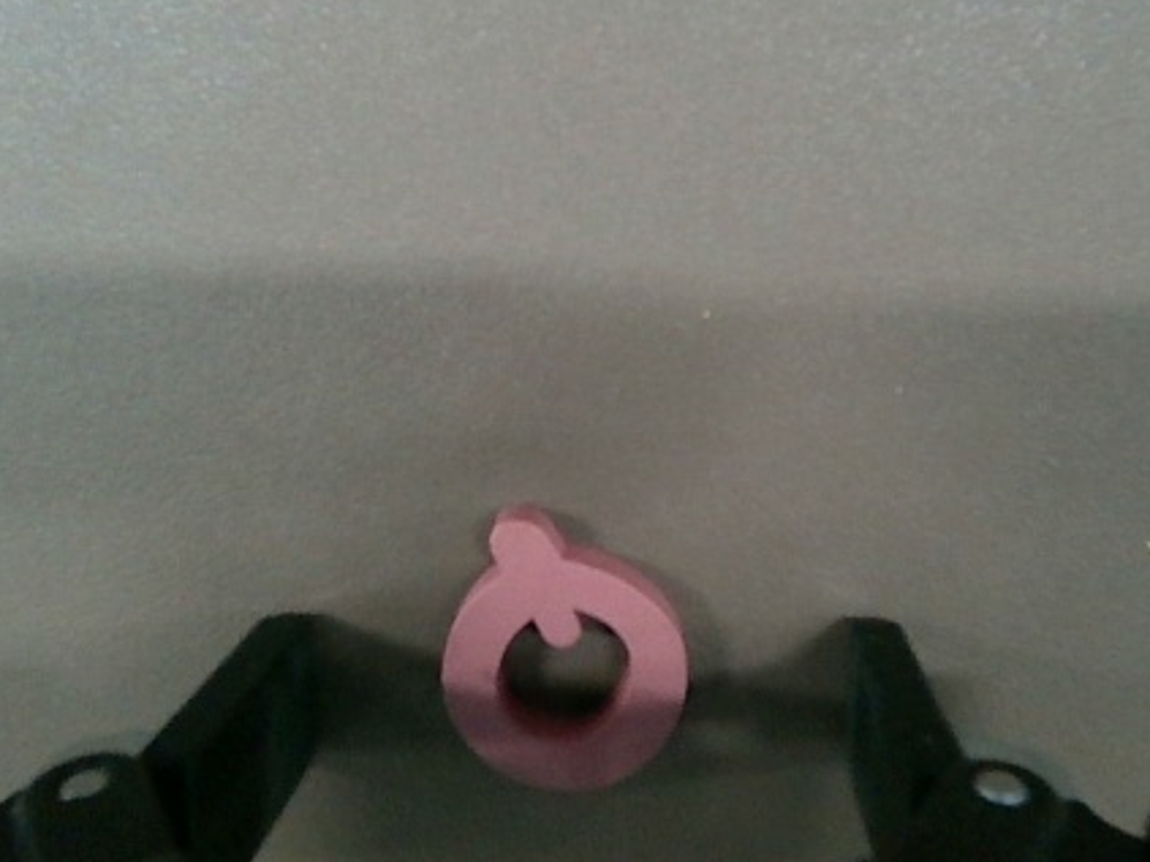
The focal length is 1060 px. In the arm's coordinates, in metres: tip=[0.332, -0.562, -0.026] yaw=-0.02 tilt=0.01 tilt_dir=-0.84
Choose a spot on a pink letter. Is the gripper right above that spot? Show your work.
Pink letter: at (569, 664)
Going straight down, the gripper lands at: (583, 684)
Offset right in the image: about -0.001 m
Offset up in the image: about 0.011 m
Image right, in the arm's axes = (cos(yaw), sin(yaw)) = (cos(-0.02), sin(-0.02)) = (1.000, -0.020)
Image up, in the arm's axes = (-sin(yaw), cos(yaw)) = (0.020, 1.000)
Move = offset right * image right + offset up * image up = -0.001 * (1.000, -0.020) + 0.011 * (0.020, 1.000) = (-0.001, 0.011) m
Target = tip + move = (0.332, -0.562) + (-0.001, 0.011) = (0.331, -0.551) m
Length of the move = sqrt((-0.001)^2 + 0.011^2) = 0.011 m
Lined up (within 0.02 m)? 0.011 < 0.02, so yes
